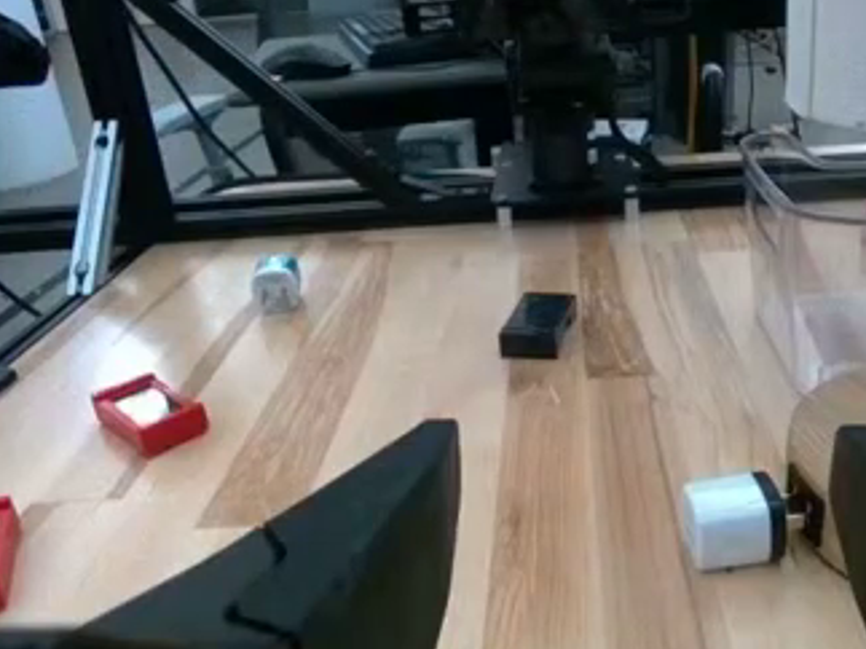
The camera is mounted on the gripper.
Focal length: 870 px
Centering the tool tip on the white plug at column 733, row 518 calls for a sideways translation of 5.2 centimetres to the right.
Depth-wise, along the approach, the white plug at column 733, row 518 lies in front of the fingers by 18.7 centimetres.
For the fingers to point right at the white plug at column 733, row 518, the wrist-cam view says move down.
